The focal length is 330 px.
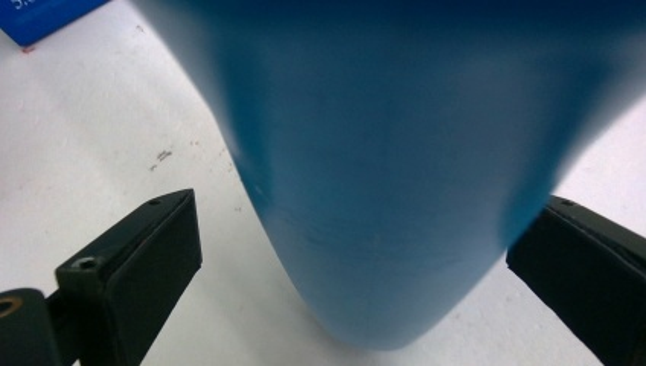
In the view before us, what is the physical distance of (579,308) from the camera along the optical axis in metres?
0.07

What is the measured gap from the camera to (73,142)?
0.22 metres

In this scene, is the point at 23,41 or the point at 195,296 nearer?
the point at 195,296

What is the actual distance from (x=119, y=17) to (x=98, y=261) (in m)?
0.30

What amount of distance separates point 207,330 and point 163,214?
9.6 centimetres

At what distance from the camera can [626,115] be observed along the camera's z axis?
0.19 m

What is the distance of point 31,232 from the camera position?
0.616ft

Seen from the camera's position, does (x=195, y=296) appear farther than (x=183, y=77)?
No

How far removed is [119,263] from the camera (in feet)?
0.21

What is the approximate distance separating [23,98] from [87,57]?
0.178 feet

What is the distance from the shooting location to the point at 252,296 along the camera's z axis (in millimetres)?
158

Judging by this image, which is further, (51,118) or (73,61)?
(73,61)

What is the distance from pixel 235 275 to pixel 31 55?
0.27 m

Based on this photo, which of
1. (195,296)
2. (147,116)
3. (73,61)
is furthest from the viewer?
(73,61)

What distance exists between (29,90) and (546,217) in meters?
0.33

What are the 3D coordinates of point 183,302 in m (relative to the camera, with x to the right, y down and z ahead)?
(-0.067, 0.058, 0.159)

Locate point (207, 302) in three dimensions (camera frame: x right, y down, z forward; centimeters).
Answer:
(-5.5, 5.8, 15.8)

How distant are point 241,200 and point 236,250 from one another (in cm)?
2.9

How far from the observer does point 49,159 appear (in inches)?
8.41

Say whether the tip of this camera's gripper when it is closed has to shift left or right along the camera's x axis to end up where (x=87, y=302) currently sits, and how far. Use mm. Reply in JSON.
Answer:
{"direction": "left", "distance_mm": 51}

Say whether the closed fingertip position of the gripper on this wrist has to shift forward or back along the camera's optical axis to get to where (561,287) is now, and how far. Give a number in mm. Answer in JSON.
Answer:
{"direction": "back", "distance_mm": 36}

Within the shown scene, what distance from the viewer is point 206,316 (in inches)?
6.12

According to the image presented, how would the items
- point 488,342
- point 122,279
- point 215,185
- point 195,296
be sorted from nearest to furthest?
point 122,279 → point 488,342 → point 195,296 → point 215,185

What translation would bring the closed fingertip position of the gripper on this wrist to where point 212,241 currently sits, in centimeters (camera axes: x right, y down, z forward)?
(-6.6, 2.4, 6.1)

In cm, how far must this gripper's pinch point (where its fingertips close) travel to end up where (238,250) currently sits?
8.2

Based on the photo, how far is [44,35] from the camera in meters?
0.28

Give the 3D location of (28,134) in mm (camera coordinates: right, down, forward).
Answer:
(-203, -33, 226)
